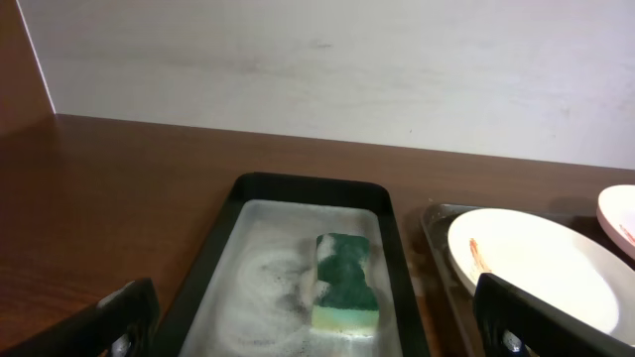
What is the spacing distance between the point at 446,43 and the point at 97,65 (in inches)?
24.43

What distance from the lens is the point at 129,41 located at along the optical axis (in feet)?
1.837

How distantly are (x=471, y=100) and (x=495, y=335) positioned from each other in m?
0.568

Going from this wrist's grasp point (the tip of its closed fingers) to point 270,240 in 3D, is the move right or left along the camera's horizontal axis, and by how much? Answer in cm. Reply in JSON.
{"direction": "left", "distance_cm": 5.2}

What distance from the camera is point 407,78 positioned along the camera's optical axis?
0.561 metres

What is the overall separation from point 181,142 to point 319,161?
249 mm

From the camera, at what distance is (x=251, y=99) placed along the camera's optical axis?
597 mm

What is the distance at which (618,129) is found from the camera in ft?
1.916

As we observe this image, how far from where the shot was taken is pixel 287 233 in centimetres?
37.0

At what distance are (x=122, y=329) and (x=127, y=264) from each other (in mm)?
282

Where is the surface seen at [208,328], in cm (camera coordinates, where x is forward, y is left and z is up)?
(26.0, 8.9, -12.2)

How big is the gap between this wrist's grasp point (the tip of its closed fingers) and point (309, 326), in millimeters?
196

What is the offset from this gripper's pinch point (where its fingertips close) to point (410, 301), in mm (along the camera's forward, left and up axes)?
(171, -77, -68)

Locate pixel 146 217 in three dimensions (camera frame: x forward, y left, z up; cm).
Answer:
(38.2, 20.5, -4.6)

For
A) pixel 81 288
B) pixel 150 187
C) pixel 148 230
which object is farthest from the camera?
pixel 150 187

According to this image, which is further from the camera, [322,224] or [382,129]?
[382,129]

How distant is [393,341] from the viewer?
0.263 meters

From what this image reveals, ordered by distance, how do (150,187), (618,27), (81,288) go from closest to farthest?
(81,288)
(150,187)
(618,27)

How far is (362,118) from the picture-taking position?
23.74 inches

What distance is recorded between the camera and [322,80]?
1.876 feet

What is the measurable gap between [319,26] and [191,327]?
1.543 feet

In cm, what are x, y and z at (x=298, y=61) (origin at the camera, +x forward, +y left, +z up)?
(55.8, 3.5, 20.3)

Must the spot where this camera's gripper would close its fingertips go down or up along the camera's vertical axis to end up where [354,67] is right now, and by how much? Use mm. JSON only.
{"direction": "up", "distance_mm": 226}

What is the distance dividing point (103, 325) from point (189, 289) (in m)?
0.210

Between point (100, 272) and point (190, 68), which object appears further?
point (190, 68)

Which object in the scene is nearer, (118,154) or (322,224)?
(322,224)

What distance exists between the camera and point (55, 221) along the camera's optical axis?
1.189 ft
